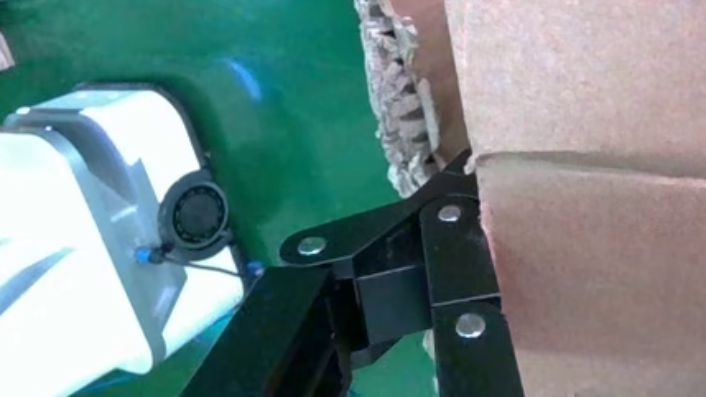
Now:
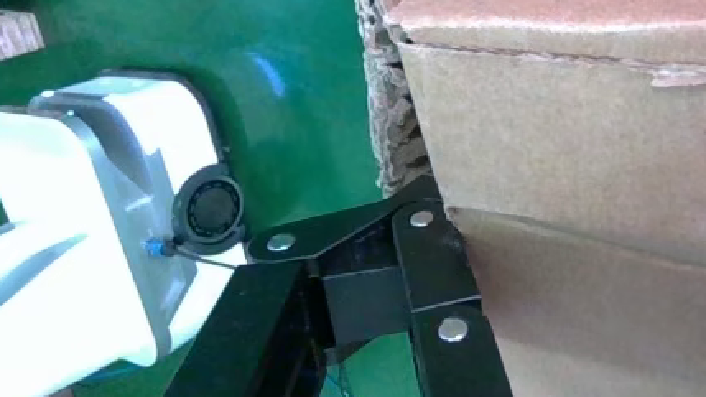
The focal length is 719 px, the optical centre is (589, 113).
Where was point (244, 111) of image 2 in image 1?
[223, 116]
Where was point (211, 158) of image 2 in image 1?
[193, 165]
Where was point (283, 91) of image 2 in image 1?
[261, 94]
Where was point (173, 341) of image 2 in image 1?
[168, 348]
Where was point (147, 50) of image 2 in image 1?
[119, 61]
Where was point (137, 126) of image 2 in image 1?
[116, 137]
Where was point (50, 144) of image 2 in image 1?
[30, 160]
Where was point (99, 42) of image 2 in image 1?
[69, 56]
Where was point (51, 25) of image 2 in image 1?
[20, 43]
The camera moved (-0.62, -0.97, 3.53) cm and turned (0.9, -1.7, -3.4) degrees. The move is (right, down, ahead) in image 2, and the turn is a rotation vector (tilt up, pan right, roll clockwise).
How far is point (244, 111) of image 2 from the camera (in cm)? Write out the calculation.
Same point in image 1: (223, 116)
Lens distortion: small
With the camera's turn undone = (223, 116) rotated by (-0.9, 1.7, 3.4) degrees = (250, 106)
Disparity in x = 250 - 244 = 6 px, too small to triangulate
Depth ~ 175.9 cm
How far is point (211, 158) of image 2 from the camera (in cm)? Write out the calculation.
Same point in image 1: (193, 165)
Lens distortion: small
With the camera's turn undone = (193, 165) rotated by (-0.9, 1.7, 3.4) degrees = (217, 153)
Disparity in x = 217 - 211 = 6 px, too small to triangulate
Depth ~ 169.7 cm
